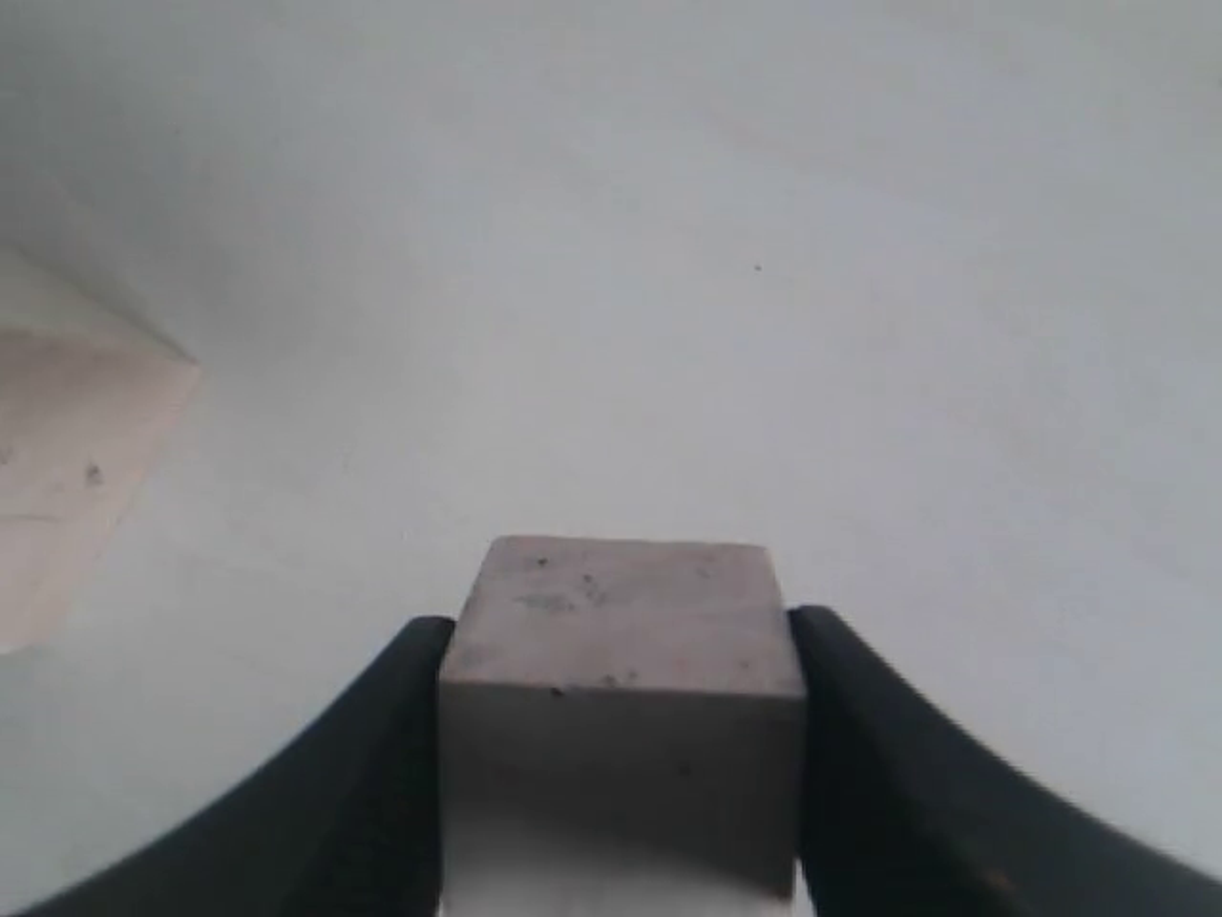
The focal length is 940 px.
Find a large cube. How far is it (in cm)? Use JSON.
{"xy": [621, 679], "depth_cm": 9.5}
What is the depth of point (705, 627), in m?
0.105
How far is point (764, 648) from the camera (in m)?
0.101
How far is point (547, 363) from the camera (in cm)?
23.2
